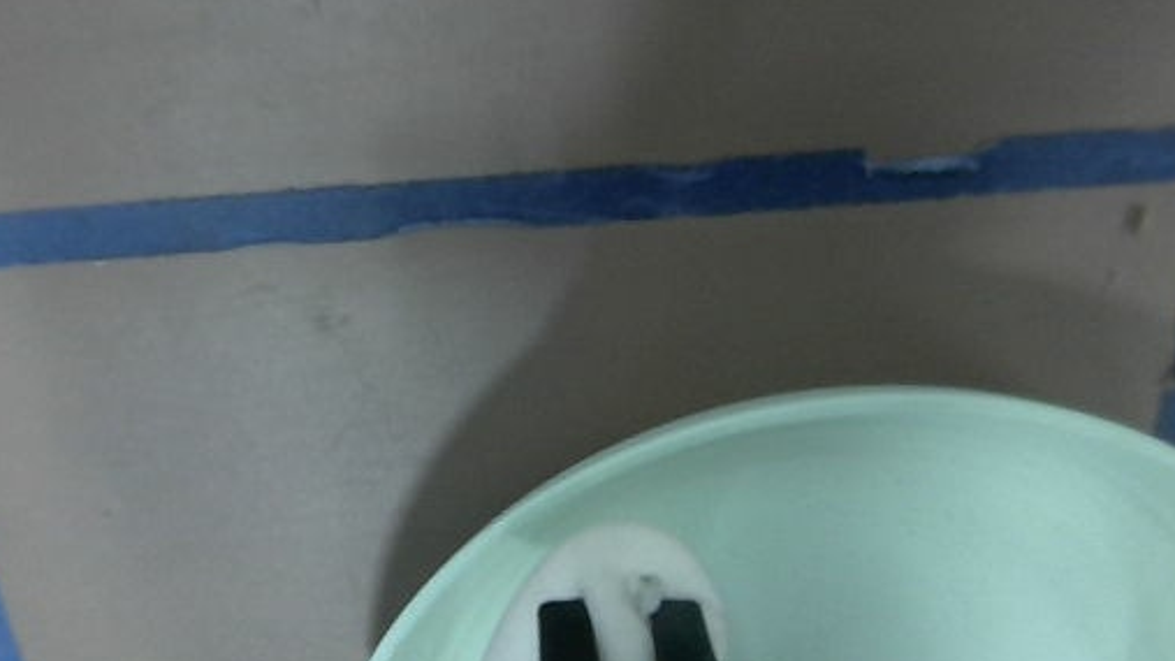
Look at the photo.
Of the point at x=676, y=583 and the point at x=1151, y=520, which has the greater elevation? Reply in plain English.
Of the point at x=676, y=583 and the point at x=1151, y=520, the point at x=676, y=583 is higher.
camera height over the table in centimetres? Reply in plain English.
The lens's height over the table is 17.2 centimeters.
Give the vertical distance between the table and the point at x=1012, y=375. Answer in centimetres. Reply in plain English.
Relative to the table, the height of the point at x=1012, y=375 is 0.0 centimeters.
